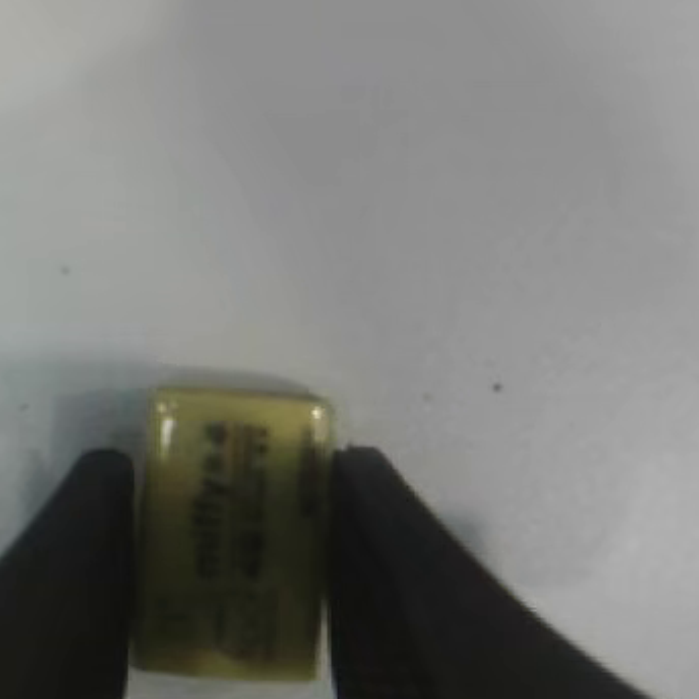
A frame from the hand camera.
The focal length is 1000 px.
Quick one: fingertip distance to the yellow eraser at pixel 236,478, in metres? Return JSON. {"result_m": 0.009}
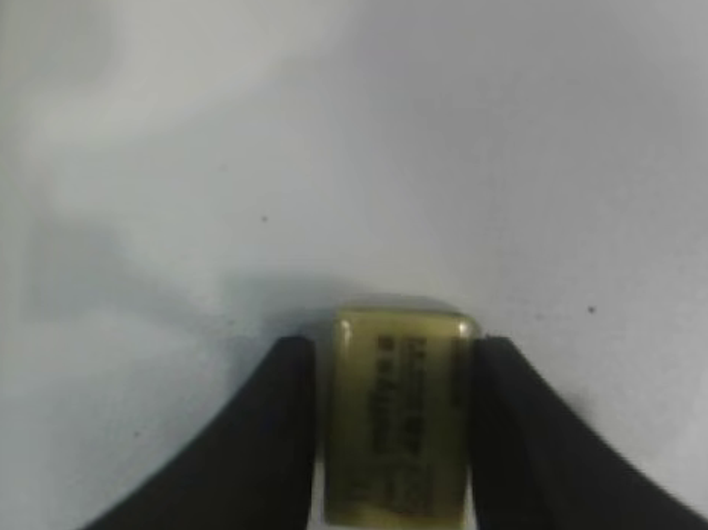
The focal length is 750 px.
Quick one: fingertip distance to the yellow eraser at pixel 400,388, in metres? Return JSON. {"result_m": 0.010}
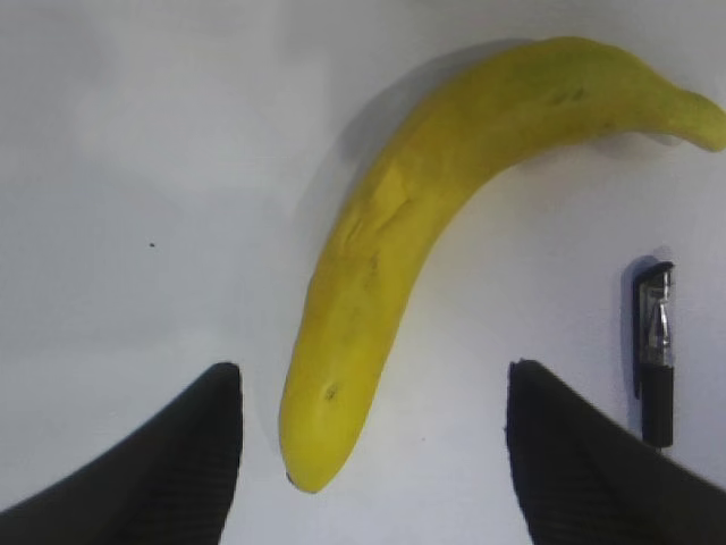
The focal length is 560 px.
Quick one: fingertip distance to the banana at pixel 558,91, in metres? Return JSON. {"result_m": 0.114}
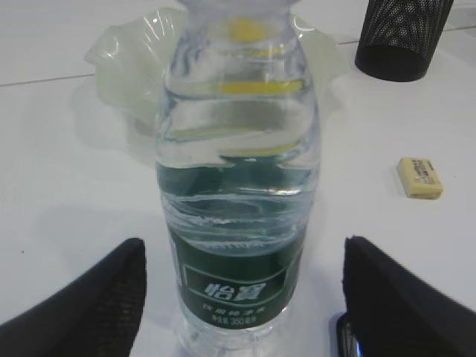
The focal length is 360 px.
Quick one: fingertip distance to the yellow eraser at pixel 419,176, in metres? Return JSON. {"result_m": 0.194}
